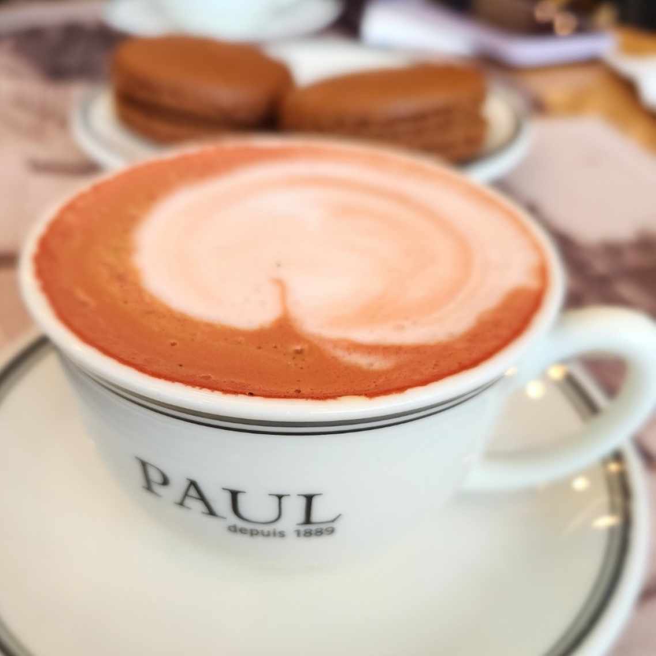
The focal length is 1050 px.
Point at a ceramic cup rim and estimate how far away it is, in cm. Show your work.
Position in the image: (288, 404)
Edge pixels: (29, 312), (551, 323)
Apparent size = sqrt((551 - 29)^2 + (323 - 312)^2) = 522 px
Actual size: about 10.2 cm
Distance = focal length * actual size / apparent size = 1050 * 10.2 / 522 = 20.5 cm
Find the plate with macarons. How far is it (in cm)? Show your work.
Position in the image: (300, 101)
Edge pixels: (82, 93), (526, 116)
Apparent size = sqrt((526 - 82)^2 + (116 - 93)^2) = 445 px
Actual size: about 15.4 cm
Distance = focal length * actual size / apparent size = 1050 * 15.4 / 445 = 36.3 cm
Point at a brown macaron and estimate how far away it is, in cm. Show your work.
Position in the image: (397, 108)
Edge pixels: (280, 106), (481, 109)
Apparent size = sqrt((481 - 280)^2 + (109 - 106)^2) = 201 px
Actual size: about 6.8 cm
Distance = focal length * actual size / apparent size = 1050 * 6.8 / 201 = 35.5 cm
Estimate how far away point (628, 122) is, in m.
0.415
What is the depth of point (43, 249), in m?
0.232
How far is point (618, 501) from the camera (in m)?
0.233
